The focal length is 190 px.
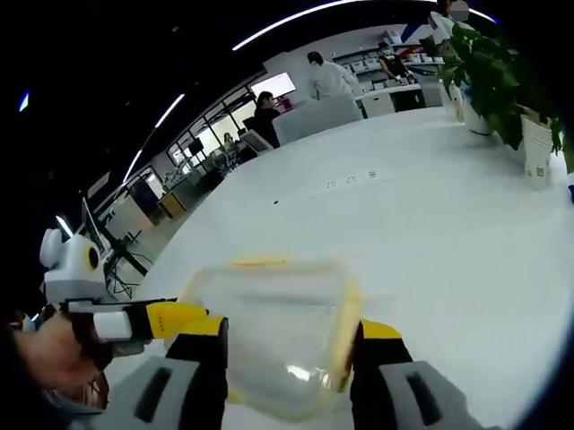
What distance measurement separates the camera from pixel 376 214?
0.242 metres

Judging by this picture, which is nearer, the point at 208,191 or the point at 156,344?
the point at 156,344

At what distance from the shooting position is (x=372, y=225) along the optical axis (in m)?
0.231

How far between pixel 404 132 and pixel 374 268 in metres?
0.476

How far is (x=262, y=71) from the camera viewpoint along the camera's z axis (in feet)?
12.541

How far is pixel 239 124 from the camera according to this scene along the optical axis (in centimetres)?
498.7

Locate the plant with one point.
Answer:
[503,85]

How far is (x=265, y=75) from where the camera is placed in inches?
154.45

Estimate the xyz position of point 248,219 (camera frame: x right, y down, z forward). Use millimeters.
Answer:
(-88, -24, 412)

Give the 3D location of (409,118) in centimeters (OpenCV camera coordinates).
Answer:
(45.5, -42.3, 51.2)

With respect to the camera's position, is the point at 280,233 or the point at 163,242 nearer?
the point at 280,233

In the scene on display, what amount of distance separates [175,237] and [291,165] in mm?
496

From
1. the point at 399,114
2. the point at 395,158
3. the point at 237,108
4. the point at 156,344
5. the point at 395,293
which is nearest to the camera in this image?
the point at 395,293

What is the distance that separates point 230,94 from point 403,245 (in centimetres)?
621.2

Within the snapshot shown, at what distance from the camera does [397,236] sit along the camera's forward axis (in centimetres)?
19.8

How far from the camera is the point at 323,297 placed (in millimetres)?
166

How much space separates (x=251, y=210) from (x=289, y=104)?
2754 mm

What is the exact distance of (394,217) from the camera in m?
0.221

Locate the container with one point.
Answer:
(278, 328)
